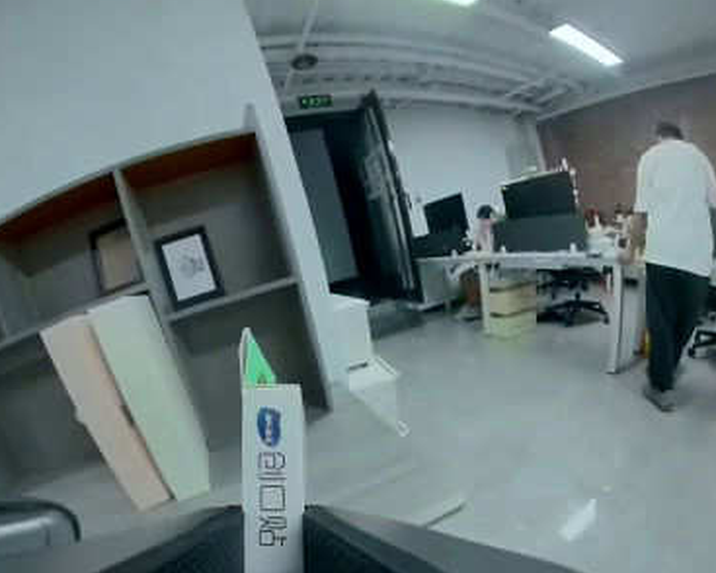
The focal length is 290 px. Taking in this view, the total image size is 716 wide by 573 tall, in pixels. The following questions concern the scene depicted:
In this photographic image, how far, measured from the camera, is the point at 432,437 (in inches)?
56.89

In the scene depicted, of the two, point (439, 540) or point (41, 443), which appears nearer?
point (439, 540)

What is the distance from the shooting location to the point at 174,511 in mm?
298

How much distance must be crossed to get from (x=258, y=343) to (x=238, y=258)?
0.640 ft

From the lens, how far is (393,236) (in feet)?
10.797

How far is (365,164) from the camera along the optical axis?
10.918ft

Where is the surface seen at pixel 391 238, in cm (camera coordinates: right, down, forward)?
(35.9, -51.5, 332.5)

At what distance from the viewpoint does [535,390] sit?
1736mm

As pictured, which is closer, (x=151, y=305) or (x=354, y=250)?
(x=151, y=305)

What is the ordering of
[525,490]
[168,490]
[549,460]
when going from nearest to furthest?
[168,490] → [525,490] → [549,460]

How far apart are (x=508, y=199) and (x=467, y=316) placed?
1373 mm

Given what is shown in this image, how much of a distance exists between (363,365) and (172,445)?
93.3cm

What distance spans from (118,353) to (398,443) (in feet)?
1.447

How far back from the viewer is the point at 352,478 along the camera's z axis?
0.365 m

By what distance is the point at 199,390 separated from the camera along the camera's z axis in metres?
0.563

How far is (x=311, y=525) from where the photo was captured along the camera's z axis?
0.260 ft

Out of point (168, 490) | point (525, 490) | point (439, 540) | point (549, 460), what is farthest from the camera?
point (549, 460)

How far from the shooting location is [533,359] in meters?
2.162

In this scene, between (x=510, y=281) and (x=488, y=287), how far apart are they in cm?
19.5

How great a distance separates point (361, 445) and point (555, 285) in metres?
3.551

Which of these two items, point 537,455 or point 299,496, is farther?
point 537,455

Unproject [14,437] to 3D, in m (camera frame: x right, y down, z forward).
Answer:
(-0.828, 0.323, 0.350)

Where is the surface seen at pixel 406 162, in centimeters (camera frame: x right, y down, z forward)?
(59.5, -145.3, 358.3)
